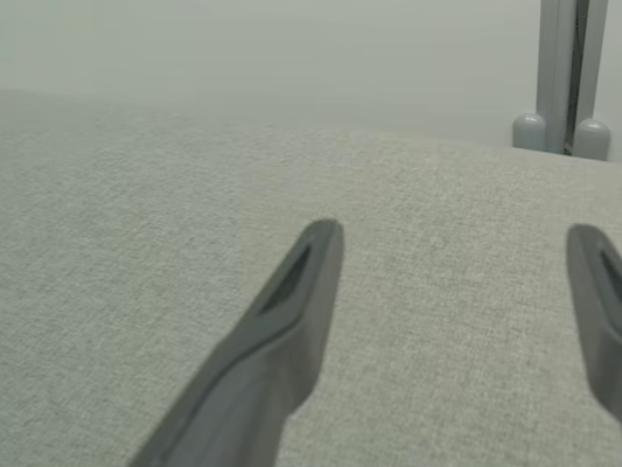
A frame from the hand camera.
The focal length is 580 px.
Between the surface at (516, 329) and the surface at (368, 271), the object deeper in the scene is the surface at (368, 271).
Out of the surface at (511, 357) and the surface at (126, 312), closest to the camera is the surface at (511, 357).
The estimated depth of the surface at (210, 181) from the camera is 14 inches.
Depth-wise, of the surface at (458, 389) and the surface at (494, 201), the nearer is the surface at (458, 389).
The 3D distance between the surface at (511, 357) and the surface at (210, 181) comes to 8 inches.
